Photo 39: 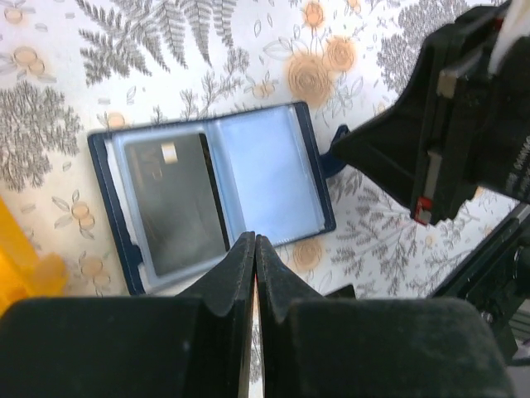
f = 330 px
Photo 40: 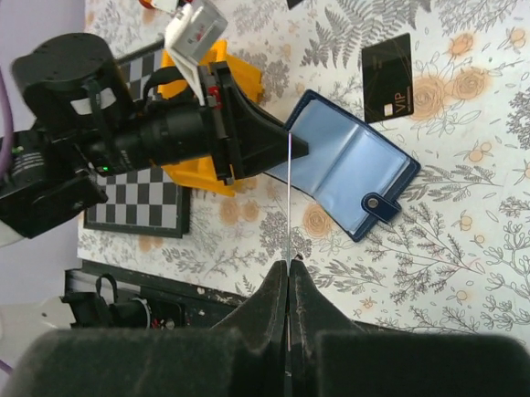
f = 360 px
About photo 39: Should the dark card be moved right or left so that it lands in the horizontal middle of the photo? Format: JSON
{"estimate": "right"}
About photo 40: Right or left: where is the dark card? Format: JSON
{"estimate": "right"}
